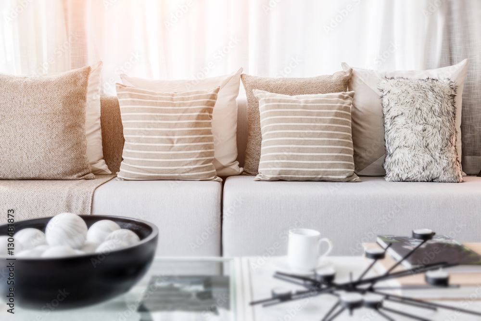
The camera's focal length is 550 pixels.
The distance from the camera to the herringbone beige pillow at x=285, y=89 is 8.1 feet.
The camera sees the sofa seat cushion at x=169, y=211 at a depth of 6.6 feet.
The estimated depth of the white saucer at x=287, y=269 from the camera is 4.7 feet.
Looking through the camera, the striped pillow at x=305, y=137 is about 7.3 feet away.
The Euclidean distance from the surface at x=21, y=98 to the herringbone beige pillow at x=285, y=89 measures 3.7 feet.
